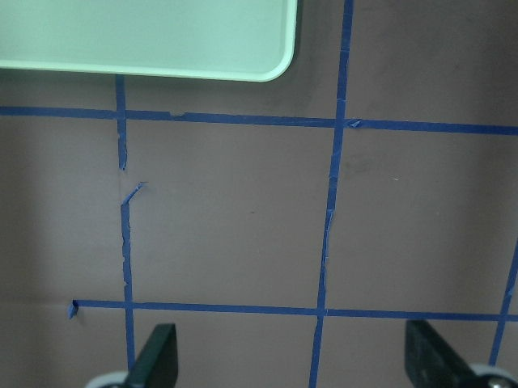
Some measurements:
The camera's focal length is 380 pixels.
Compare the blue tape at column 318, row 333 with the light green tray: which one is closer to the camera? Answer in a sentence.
The nearer one is the light green tray.
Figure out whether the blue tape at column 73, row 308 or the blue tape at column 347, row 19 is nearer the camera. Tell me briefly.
The blue tape at column 347, row 19.
